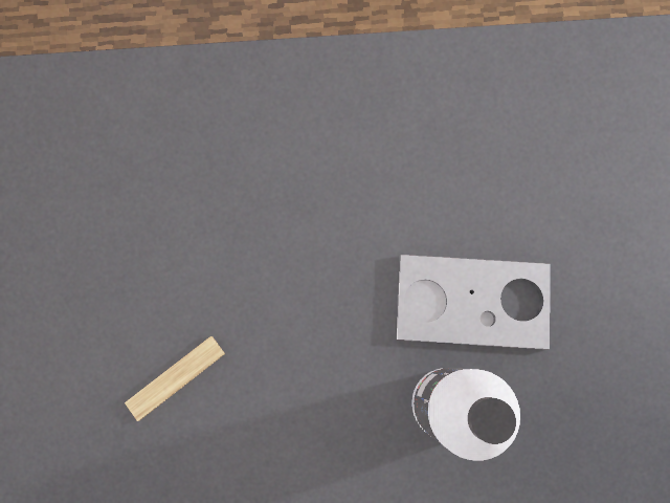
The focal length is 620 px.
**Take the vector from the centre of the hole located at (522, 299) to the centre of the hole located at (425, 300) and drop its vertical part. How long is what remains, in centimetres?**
9.3

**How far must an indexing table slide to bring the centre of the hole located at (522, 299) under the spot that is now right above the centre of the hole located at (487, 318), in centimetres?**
3.8

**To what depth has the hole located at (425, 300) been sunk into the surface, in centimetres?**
0.5

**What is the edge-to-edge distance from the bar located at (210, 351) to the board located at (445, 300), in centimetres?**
16.6

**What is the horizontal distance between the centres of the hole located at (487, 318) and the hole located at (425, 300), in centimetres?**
6.2

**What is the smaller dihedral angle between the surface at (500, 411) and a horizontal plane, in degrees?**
0

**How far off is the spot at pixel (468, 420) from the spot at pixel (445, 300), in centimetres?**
19.4

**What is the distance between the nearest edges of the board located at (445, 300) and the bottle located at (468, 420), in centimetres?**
2.3

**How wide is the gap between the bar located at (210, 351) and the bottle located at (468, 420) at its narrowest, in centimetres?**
18.5

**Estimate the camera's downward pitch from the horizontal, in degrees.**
80

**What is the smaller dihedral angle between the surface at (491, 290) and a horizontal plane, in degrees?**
0

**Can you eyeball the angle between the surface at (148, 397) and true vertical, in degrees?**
90

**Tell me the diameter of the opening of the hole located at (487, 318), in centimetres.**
1.5

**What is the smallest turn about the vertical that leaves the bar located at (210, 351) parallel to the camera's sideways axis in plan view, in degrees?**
38

